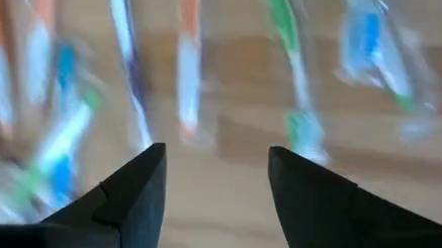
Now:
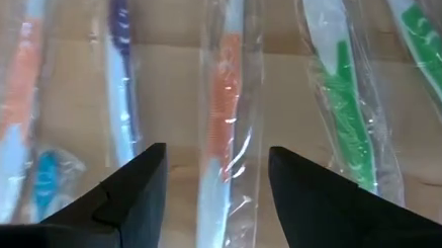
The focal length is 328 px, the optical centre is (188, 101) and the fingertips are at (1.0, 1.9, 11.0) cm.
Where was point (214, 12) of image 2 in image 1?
out of view
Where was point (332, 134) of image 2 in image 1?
[265, 7]
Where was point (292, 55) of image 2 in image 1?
out of view
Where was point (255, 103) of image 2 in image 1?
out of view
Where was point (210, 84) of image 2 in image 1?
out of view
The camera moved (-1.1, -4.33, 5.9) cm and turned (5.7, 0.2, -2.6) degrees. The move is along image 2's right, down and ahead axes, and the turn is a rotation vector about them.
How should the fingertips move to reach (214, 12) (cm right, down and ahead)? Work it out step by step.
Match in image 1: out of view, so can't triangulate
Depth ≈ 12.8 cm
Right of the camera = (x - centre x) × depth / focal length = (214 - 188) × 12.8 / 328 = 1.0 cm
Down from the camera = (y - centre y) × depth / focal length = (12 - 101) × 12.8 / 328 = -3.5 cm
From the fingertips = (right, down, depth) - fingertips = (1.0, -3.5, 12.8) - (1.0, 1.9, 11.0) = (0.0, -5.4, 1.8) cm
Would the fingertips close on that exact spot? no
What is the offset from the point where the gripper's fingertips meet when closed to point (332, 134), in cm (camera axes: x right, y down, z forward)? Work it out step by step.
Match in image 1: (265, 7)
Lens distortion: small
Corrected for the turn = (265, 7) rotated by (-5.7, -0.2, 2.6) degrees = (265, 45)
Parallax in y = 45 - 134 = -89 px
Pixels from centre = 45 - 101 = -56 px
Depth = (focal length × move down - pixels from centre × move ahead) / parallax = (328 × (-4.33) - (-56) × 5.9) / (-89) = (-1420.24 - (-330.4)) / (-89) = -1089.84 / (-89) = 12.2 cm
Right of the camera = (x - centre x) × depth / focal length = (332 - 188) × 12.2 / 328 = 5.4 cm
Down from the camera = (y - centre y) × depth / focal length = (134 - 101) × 12.2 / 328 = 1.2 cm
From the fingertips = (right, down, depth) - fingertips = (5.4, 1.2, 12.2) - (1.0, 1.9, 11.0) = (4.4, -0.7, 1.2) cm
Would the fingertips close on that exact spot? maybe
